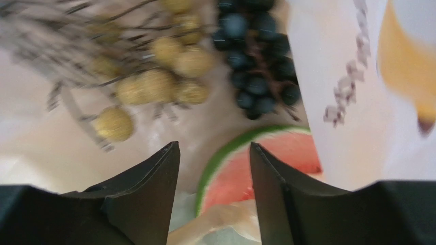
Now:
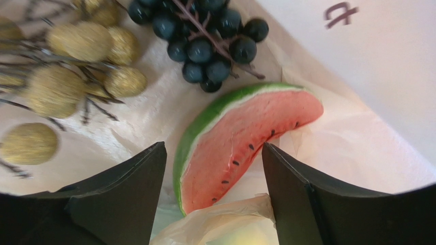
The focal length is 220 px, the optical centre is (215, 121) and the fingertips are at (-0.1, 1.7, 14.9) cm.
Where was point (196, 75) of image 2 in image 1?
[246, 102]
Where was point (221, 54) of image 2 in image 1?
[272, 92]
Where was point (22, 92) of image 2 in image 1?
[128, 82]
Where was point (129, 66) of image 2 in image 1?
[198, 79]
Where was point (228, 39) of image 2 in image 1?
[280, 82]
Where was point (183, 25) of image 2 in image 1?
[249, 60]
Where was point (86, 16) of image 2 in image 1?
[177, 34]
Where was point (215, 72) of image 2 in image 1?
[262, 105]
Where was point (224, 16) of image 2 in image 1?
[284, 63]
